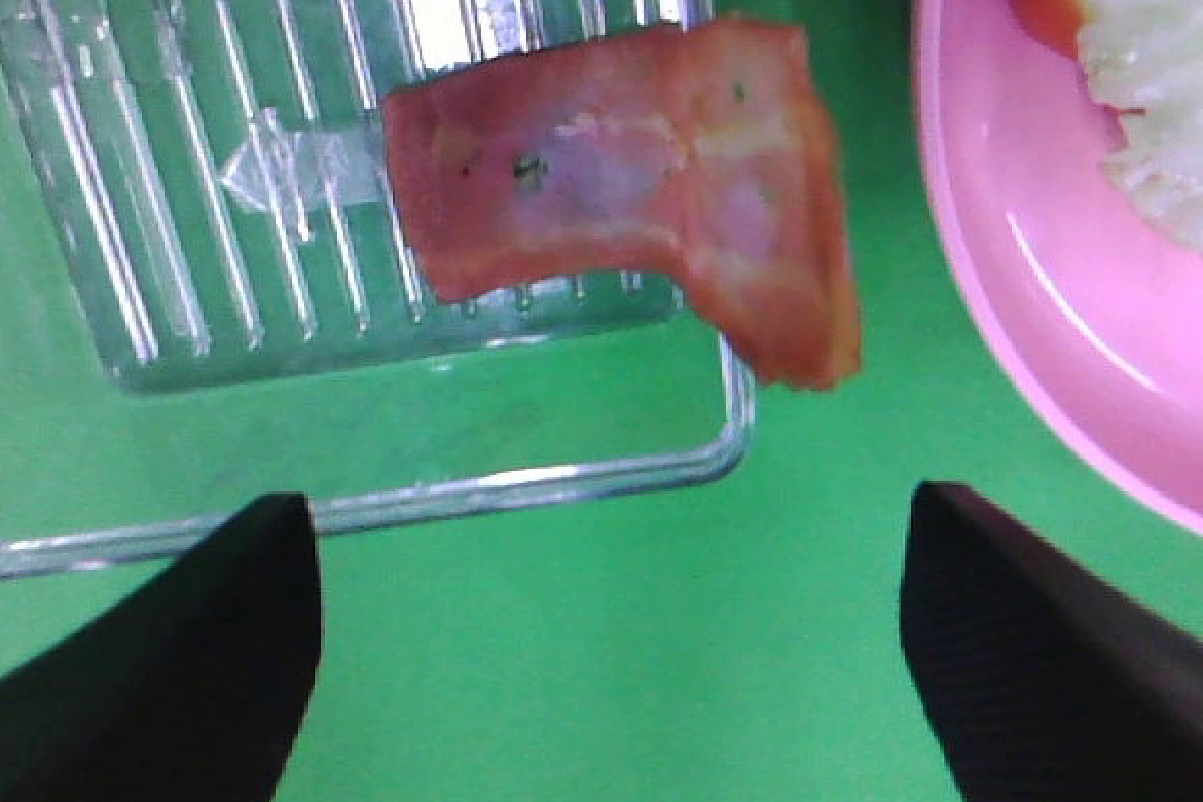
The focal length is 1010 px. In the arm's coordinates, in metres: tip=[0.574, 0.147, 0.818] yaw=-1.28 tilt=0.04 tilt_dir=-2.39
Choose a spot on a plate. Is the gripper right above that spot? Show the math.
Plate: pixel (1138, 360)
Spot straight below the gripper: (593, 285)
Gap right in the image ≈ 0.105 m
Gap up in the image ≈ -0.011 m
Image right, in the arm's axes = (cos(yaw), sin(yaw)) = (cos(-1.28), sin(-1.28)) = (0.287, -0.958)
Image up, in the arm's axes = (-sin(yaw), cos(yaw)) = (0.958, 0.287)
Move = gap right × image right + gap up × image up = 0.105 × (0.287, -0.958) + (-0.011) × (0.958, 0.287) = (0.020, -0.104) m
Target = tip + move = (0.574, 0.147) + (0.020, -0.104) = (0.594, 0.043) m
Length of the move = √(0.020² + (-0.104)²) = 0.106 m
Lined up (within 0.02 m)? 0.106 ≥ 0.02, so no
